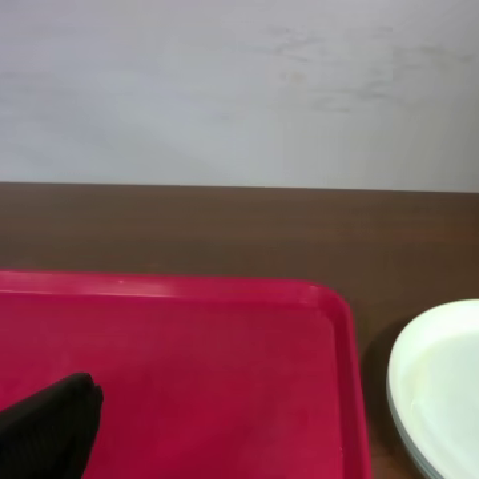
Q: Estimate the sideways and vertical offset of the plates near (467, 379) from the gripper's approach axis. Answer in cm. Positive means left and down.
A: (-11.6, 14.8)
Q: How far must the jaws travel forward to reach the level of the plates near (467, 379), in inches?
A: 6.5
